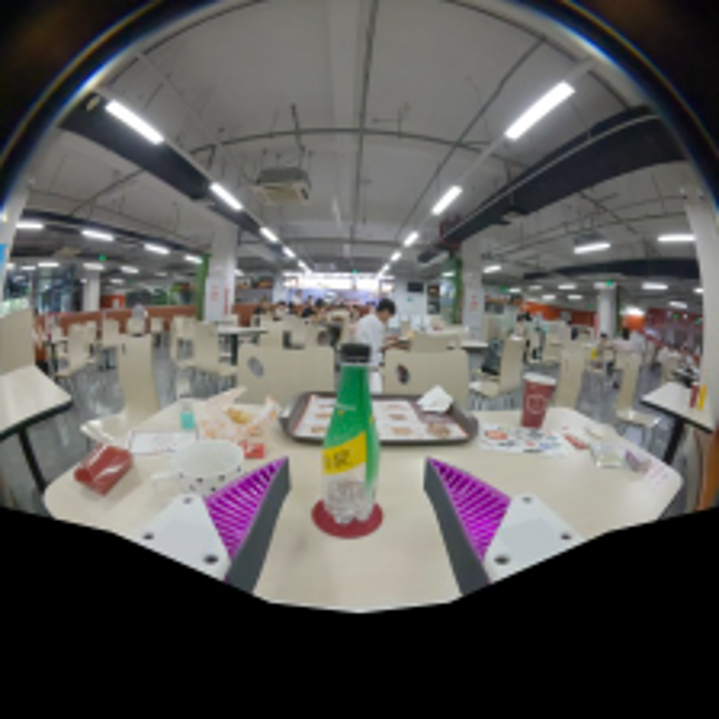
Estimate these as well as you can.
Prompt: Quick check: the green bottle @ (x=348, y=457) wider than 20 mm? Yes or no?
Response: yes

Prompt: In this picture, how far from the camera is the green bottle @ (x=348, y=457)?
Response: 26.4 cm

